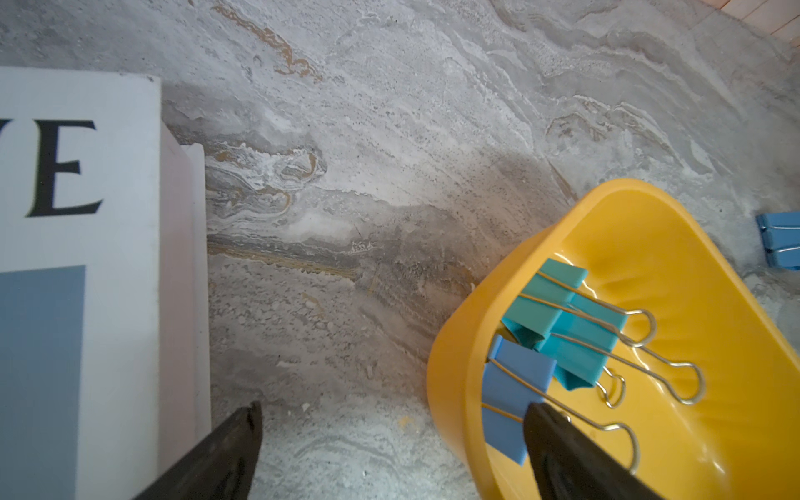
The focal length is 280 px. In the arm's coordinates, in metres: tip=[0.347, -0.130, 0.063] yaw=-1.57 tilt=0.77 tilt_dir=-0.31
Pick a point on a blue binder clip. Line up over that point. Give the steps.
Blue binder clip: pixel (518, 372)
Where the gripper would land: (367, 385)
Offset right in the picture ≈ 0.074 m
Offset up in the picture ≈ 0.005 m
Picture right, in the arm's axes = (cos(yaw), sin(yaw)) = (cos(-1.57), sin(-1.57)) = (0.001, -1.000)
Picture up, in the arm's axes = (-sin(yaw), cos(yaw)) = (1.000, 0.001)
Move = offset right · picture right + offset up · picture up = 0.074 · (0.001, -1.000) + 0.005 · (1.000, 0.001) = (0.005, -0.074) m
Goal = tip + move = (0.347, -0.130) + (0.005, -0.074) = (0.352, -0.204) m
Length of the move = √(0.005² + (-0.074)²) = 0.074 m
Lined up already (within 0.02 m)? 0.074 ≥ 0.02, so no
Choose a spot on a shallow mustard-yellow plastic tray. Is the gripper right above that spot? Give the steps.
Shallow mustard-yellow plastic tray: pixel (721, 448)
Where the gripper would land: (367, 385)
Offset right in the picture ≈ 0.226 m
Offset up in the picture ≈ -0.044 m
Picture right, in the arm's axes = (cos(yaw), sin(yaw)) = (cos(-1.57), sin(-1.57)) = (0.001, -1.000)
Picture up, in the arm's axes = (-sin(yaw), cos(yaw)) = (1.000, 0.001)
Move = offset right · picture right + offset up · picture up = 0.226 · (0.001, -1.000) + (-0.044) · (1.000, 0.001) = (-0.044, -0.226) m
Goal = tip + move = (0.347, -0.130) + (-0.044, -0.226) = (0.303, -0.356) m
Length of the move = √((-0.044)² + (-0.226)²) = 0.230 m
Lined up (within 0.02 m)? 0.230 ≥ 0.02, so no
